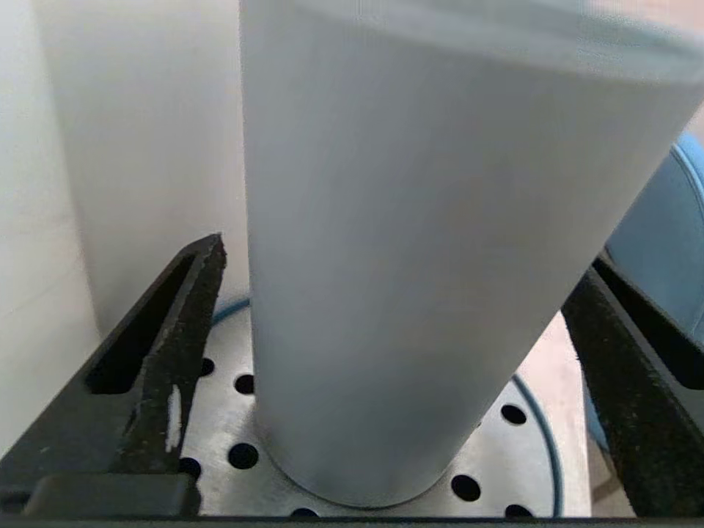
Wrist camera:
1. Which one is closer to the lens, pixel column 108, row 25 or pixel column 325, row 488, in this image?
(a) pixel column 325, row 488
(b) pixel column 108, row 25
b
2. From where this photo was taken, how far away is pixel column 29, row 53?
(a) 0.8 inches
(b) 0.4 inches
(c) 1.6 inches
(d) 3.2 inches
d
3. In terms of depth, which comes first from the camera: pixel column 100, row 133 or pixel column 165, row 168?
(a) pixel column 165, row 168
(b) pixel column 100, row 133
b
4. i need the depth for pixel column 114, row 158
(a) 4.1 inches
(b) 6.6 inches
(c) 1.6 inches
(d) 2.6 inches
a
5. How far away does pixel column 49, row 298 sit from the point where this was shot?
(a) 1.4 inches
(b) 4.2 inches
(c) 2.4 inches
b
